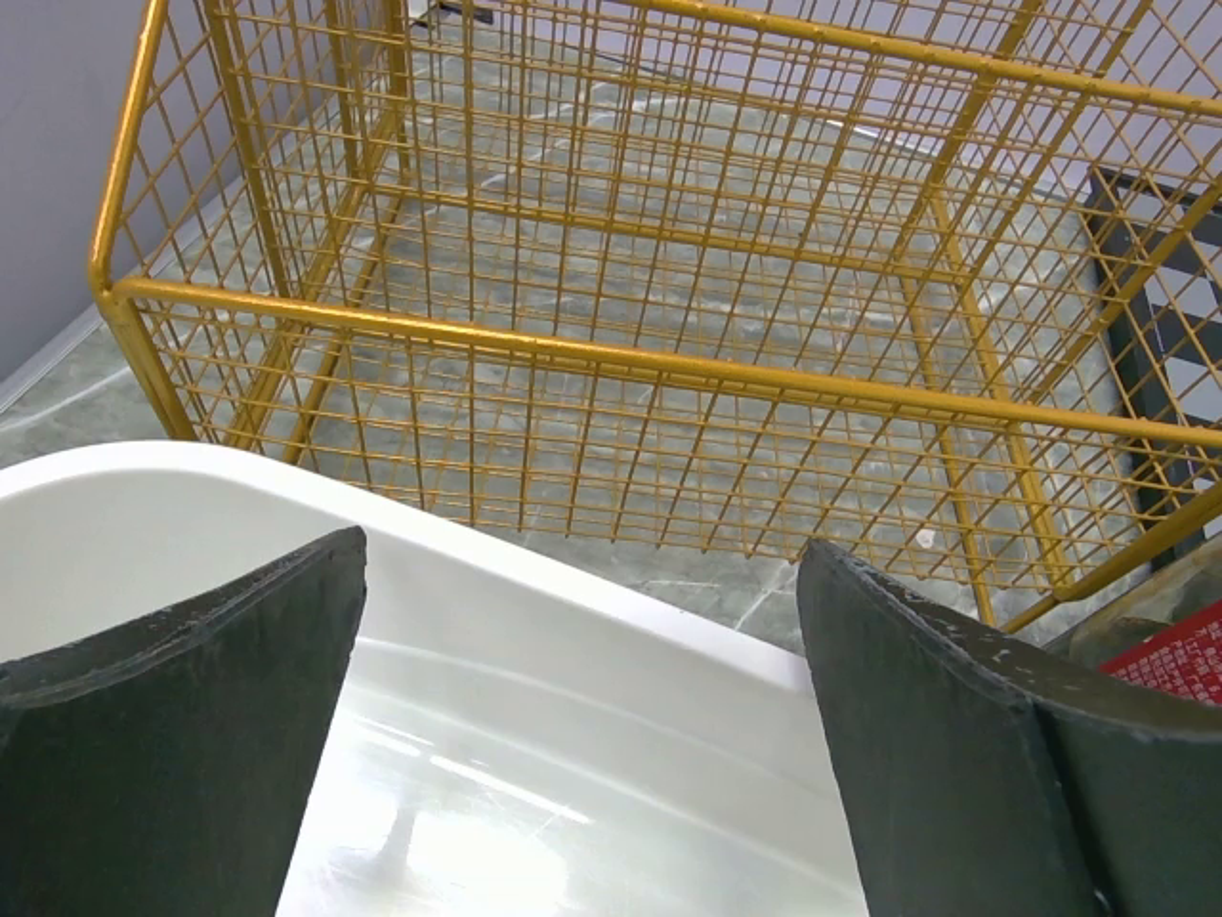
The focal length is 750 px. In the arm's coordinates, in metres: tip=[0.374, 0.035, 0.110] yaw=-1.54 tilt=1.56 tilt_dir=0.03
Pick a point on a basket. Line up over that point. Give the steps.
Basket: at (592, 344)
Going straight down, the gripper lands at: (570, 586)
Offset right in the picture: about -0.001 m
Offset up in the picture: about 0.033 m
Picture right, in the arm's axes = (cos(yaw), sin(yaw)) = (cos(-1.54), sin(-1.54)) = (0.031, -1.000)
Picture up, in the arm's axes = (-sin(yaw), cos(yaw)) = (1.000, 0.031)
Move = offset right * picture right + offset up * picture up = -0.001 * (0.031, -1.000) + 0.033 * (1.000, 0.031) = (0.033, 0.002) m
Target = tip + move = (0.374, 0.035) + (0.033, 0.002) = (0.407, 0.037) m
Distance to move = sqrt(0.033^2 + 0.002^2) = 0.033 m
Lined up already (within 0.02 m)? 0.033 >= 0.02, so no
